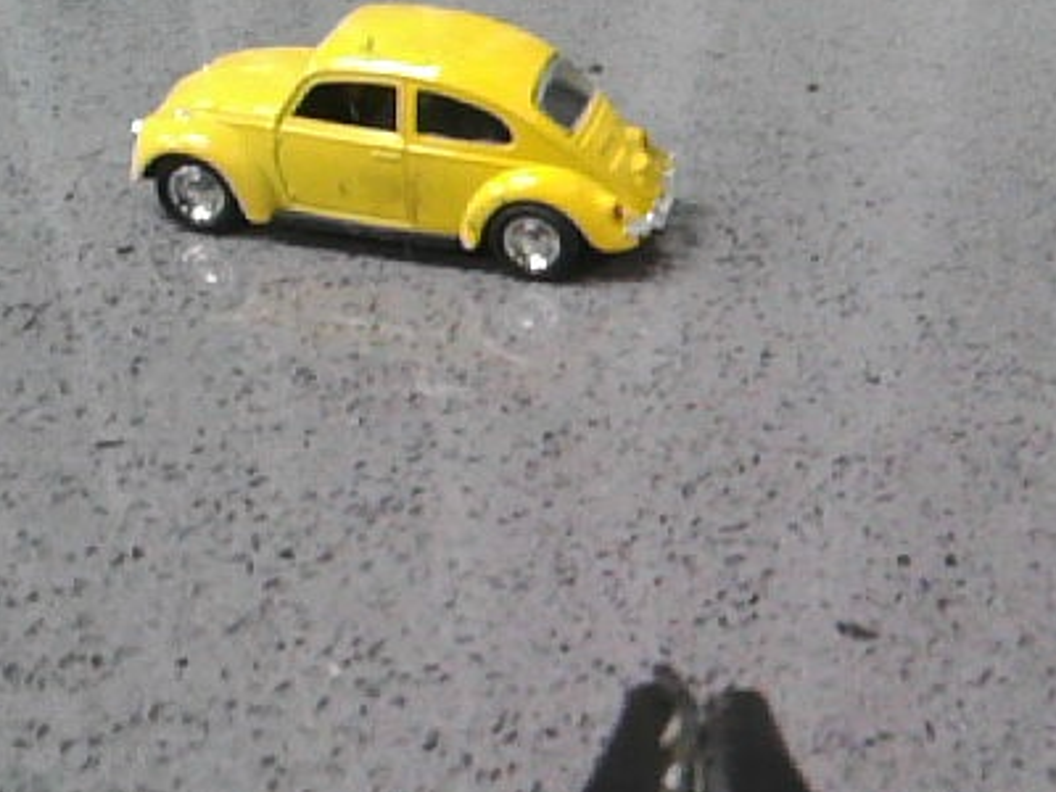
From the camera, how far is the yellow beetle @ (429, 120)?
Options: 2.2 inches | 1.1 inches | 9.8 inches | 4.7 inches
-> 9.8 inches
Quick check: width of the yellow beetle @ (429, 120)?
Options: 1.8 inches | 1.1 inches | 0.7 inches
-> 1.8 inches
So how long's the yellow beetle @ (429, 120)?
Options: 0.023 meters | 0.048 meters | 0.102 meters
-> 0.102 meters
